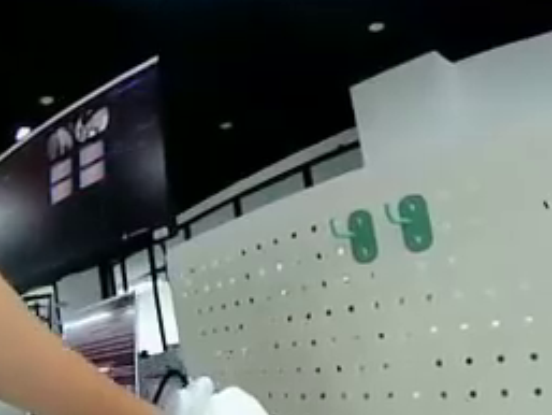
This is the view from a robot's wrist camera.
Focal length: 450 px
### How far is the spot at pixel 415,168 from where the picture was taken? Give it in inches. Use a full sentence.
The z-distance from the camera to the spot at pixel 415,168 is 13.6 inches.

### How far is the spot at pixel 531,177 from where the picture was taken? Give it in inches. Use a full sentence.
The z-distance from the camera to the spot at pixel 531,177 is 11.0 inches.

### How far is the spot at pixel 501,338 from where the picture was taken? Give it in inches. Use a full sentence.
The z-distance from the camera to the spot at pixel 501,338 is 11.1 inches.

### How far is the spot at pixel 514,323 from where the picture was taken? Give it in inches. Use a full sentence.
The z-distance from the camera to the spot at pixel 514,323 is 10.9 inches.

### How far is the spot at pixel 492,250 from where the picture was taken? Give it in inches. Use a full sentence.
The z-distance from the camera to the spot at pixel 492,250 is 11.6 inches.

### How far is the spot at pixel 490,366 from where the picture was taken? Give it in inches. Use a full sentence.
The z-distance from the camera to the spot at pixel 490,366 is 11.3 inches.

### What's the distance from my viewpoint to the spot at pixel 218,121? Give it in inches. Use a full sentence.
The depth of the spot at pixel 218,121 is 144.7 inches.

